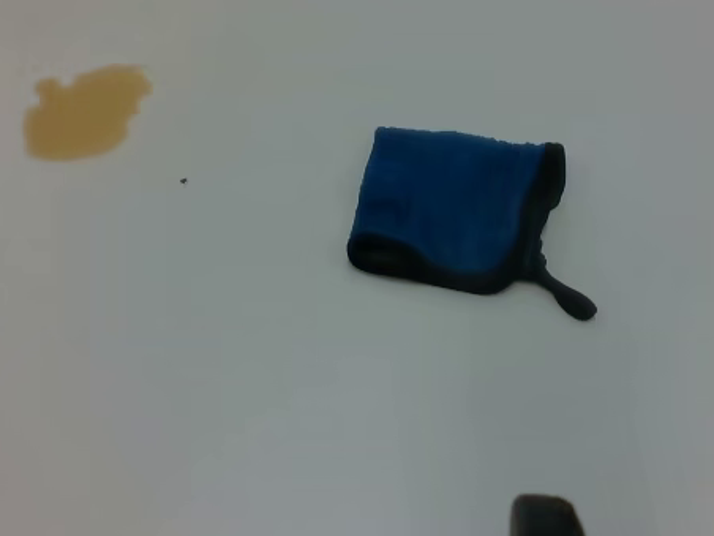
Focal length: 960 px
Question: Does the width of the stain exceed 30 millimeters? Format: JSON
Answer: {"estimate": true}

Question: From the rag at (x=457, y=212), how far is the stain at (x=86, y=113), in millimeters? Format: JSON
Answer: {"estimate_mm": 248}

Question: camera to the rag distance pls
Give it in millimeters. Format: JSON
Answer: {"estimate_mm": 557}

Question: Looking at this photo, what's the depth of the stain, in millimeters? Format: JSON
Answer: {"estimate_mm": 614}

